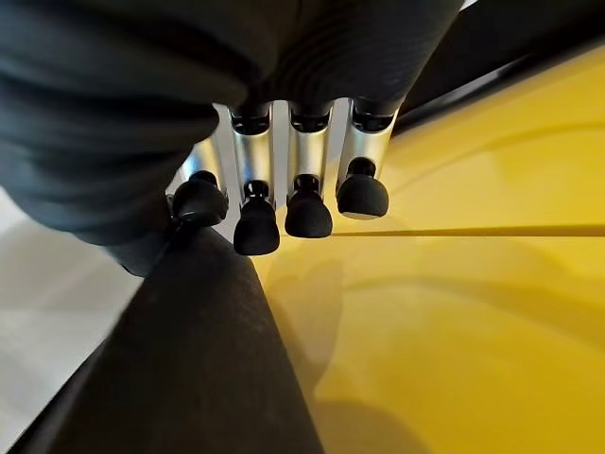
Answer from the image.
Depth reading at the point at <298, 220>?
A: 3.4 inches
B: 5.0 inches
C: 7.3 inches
B
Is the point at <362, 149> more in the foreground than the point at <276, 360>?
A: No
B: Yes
A
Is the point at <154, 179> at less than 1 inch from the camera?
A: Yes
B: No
B
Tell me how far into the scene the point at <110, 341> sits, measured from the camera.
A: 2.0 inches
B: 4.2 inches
A
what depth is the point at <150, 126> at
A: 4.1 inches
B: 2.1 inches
B
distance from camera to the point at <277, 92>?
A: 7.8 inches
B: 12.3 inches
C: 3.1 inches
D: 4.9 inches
C
